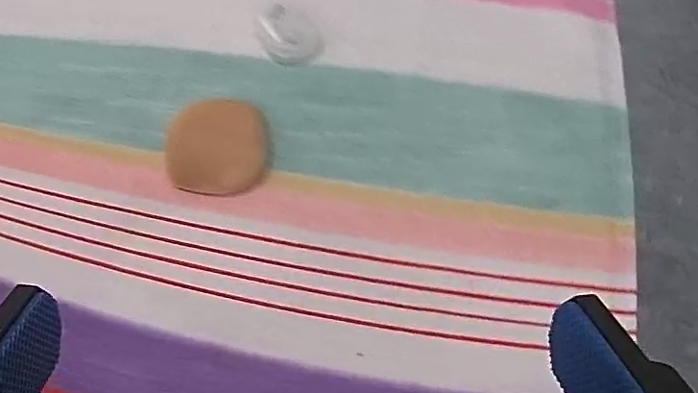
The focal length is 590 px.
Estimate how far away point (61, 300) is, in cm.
31.4
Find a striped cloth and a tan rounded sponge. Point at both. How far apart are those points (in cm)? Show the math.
Striped cloth: pixel (306, 384), depth ≈ 27.6 cm
Tan rounded sponge: pixel (215, 141), depth ≈ 35.0 cm
Offset in the image plane ≈ 13.1 cm
Depth offset = 35.0 - 27.6 = 7.4 cm
Straight-line distance = √(offset in the image plane² + depth offset²) = √(13.1² + 7.4²) = 15.0 cm
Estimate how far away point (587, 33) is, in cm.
39.4
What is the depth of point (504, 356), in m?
0.27
